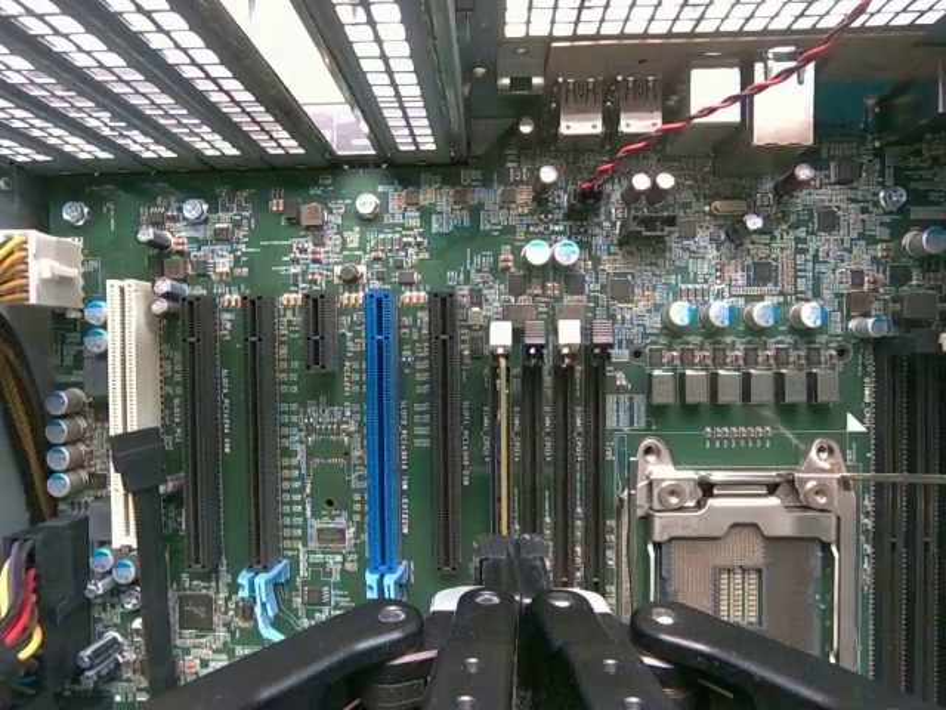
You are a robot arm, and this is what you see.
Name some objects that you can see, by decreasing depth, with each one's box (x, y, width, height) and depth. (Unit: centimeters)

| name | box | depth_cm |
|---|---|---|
| cylindrical capacitor | [77, 632, 47, 37] | 19.6 |
| cylindrical capacitor | [46, 444, 43, 28] | 19.2 |
| black PCIe slot | [180, 296, 42, 273] | 19.1 |
| cylindrical capacitor | [46, 469, 43, 29] | 19.0 |
| cylindrical capacitor | [44, 416, 43, 29] | 19.0 |
| cylindrical capacitor | [44, 388, 43, 29] | 19.0 |
| black PCIe slot | [429, 291, 32, 281] | 19.0 |
| cylindrical capacitor | [136, 226, 38, 25] | 18.9 |
| black PCIe slot | [241, 296, 38, 273] | 18.6 |
| blue PCIe slot | [365, 290, 41, 308] | 18.5 |
| cylindrical capacitor | [152, 277, 37, 22] | 18.4 |
| black RAM slot | [302, 290, 35, 83] | 18.4 |
| white PCI slot | [106, 280, 55, 266] | 18.3 |
| cylindrical capacitor | [661, 300, 34, 30] | 18.2 |
| cylindrical capacitor | [743, 302, 33, 28] | 18.1 |
| cylindrical capacitor | [788, 302, 37, 28] | 18.1 |
| cylindrical capacitor | [902, 226, 44, 33] | 17.9 |
| cylindrical capacitor | [532, 166, 27, 32] | 17.9 |
| cylindrical capacitor | [621, 173, 31, 34] | 17.8 |
| cylindrical capacitor | [773, 163, 44, 35] | 17.7 |

